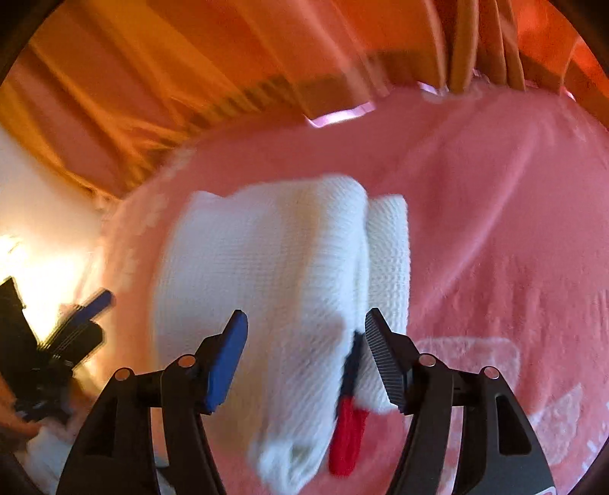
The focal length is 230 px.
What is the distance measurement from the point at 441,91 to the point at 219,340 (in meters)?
0.422

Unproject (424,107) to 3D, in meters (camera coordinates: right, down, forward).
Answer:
(0.173, -0.208, 0.262)

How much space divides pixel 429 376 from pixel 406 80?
0.407 m

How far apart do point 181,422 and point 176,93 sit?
1.683 ft

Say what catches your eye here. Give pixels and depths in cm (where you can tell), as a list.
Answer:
- red strip (348, 437)
- dark strip (351, 365): 13.1 cm

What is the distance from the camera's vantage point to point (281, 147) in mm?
332

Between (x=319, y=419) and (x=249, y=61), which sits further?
(x=249, y=61)

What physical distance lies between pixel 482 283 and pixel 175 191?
0.502 meters

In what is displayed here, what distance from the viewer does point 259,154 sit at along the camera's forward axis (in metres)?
0.347

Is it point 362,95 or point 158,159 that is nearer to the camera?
point 362,95

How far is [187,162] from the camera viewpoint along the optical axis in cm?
44.9

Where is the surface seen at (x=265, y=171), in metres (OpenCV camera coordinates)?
(-0.055, -0.114, 0.319)

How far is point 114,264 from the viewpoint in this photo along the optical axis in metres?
0.415

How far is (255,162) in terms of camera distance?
340 mm

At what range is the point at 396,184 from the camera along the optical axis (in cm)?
23.1

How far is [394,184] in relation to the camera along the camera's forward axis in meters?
0.232

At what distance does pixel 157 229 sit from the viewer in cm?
37.8

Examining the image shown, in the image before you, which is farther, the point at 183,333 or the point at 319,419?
the point at 183,333
